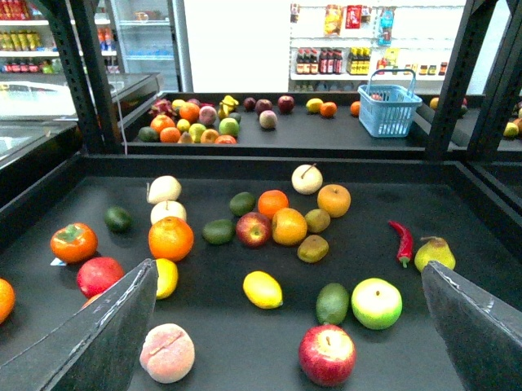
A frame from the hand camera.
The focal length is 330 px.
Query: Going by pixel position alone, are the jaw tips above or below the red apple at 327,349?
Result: above
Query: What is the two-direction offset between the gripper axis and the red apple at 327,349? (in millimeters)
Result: 88 millimeters right / 358 millimeters down
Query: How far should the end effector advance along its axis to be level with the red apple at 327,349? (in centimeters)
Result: 22.3 centimeters
